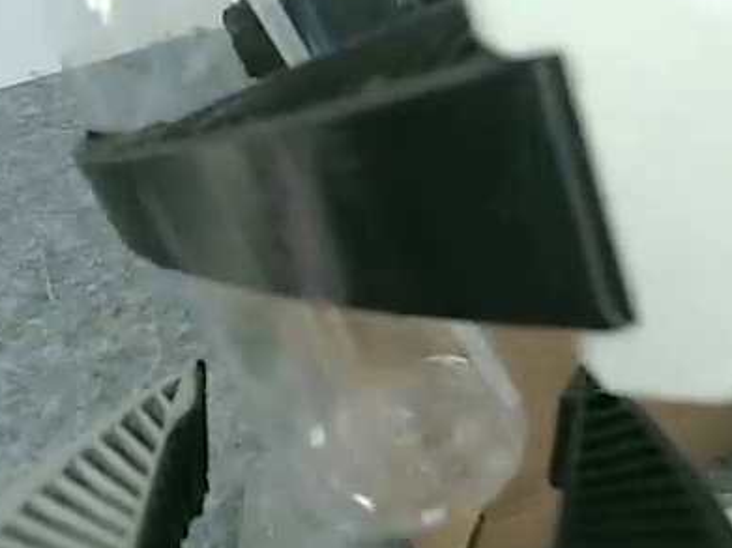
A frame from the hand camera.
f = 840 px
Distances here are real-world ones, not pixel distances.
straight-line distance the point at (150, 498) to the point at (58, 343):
219 mm
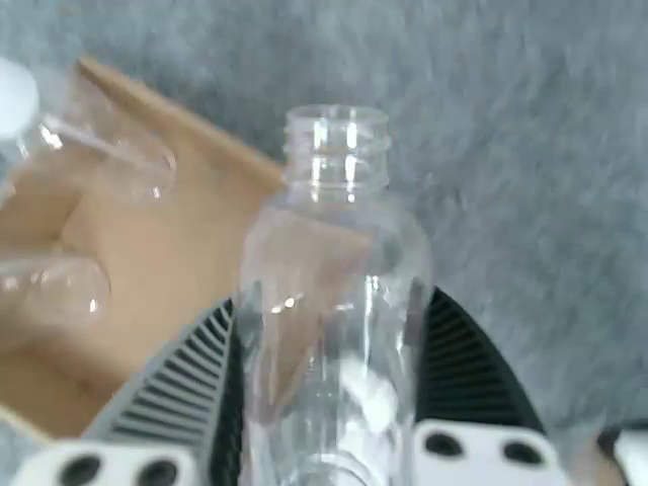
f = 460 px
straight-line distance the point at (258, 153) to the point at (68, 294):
132 mm
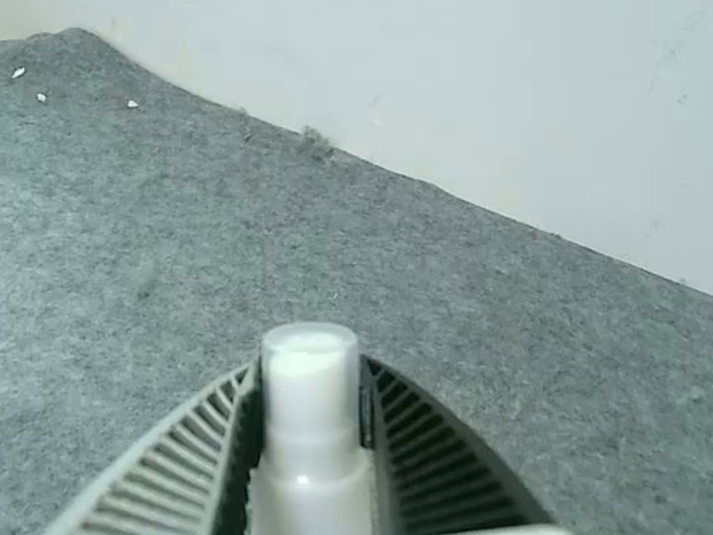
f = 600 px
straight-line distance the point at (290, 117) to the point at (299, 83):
27 mm
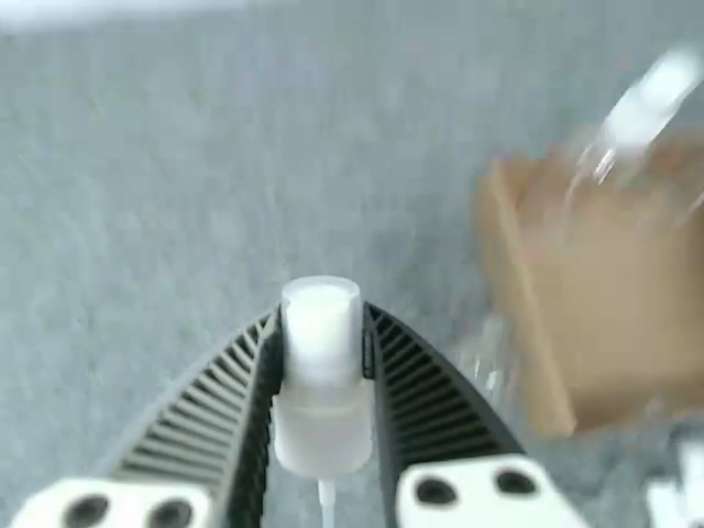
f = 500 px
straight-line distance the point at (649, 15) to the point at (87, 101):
389 mm
